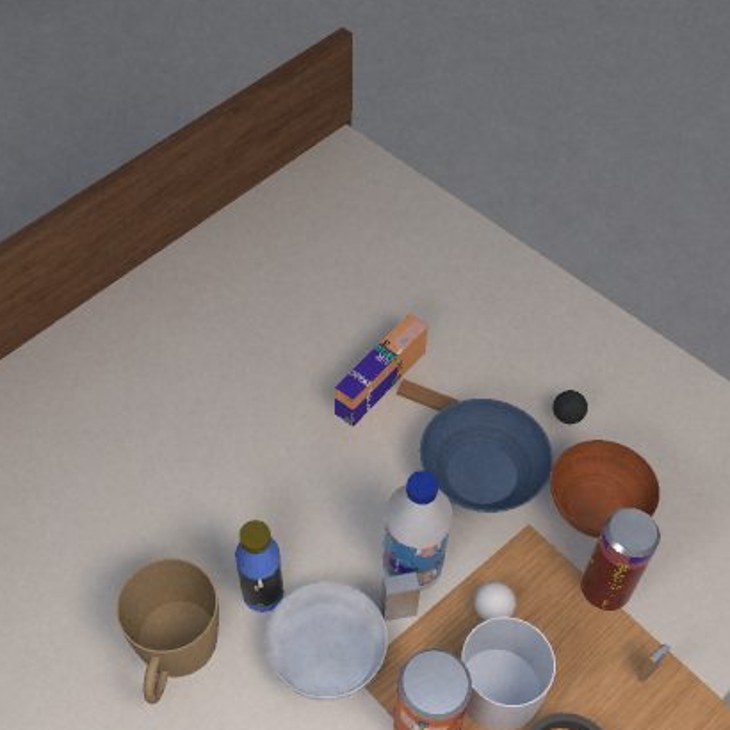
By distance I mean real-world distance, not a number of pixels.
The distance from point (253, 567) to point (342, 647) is 137 millimeters.
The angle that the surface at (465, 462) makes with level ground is 0°.
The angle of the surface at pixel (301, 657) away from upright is 90°.
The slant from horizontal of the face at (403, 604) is 90°.
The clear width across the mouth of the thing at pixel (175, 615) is 94 millimeters.
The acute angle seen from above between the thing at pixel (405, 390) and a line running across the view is 25°.
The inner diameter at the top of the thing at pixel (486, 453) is 142 millimeters.
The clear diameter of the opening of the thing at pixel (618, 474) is 113 millimeters.
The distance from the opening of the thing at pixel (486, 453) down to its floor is 43 millimeters.
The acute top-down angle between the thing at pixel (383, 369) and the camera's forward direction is 37°.
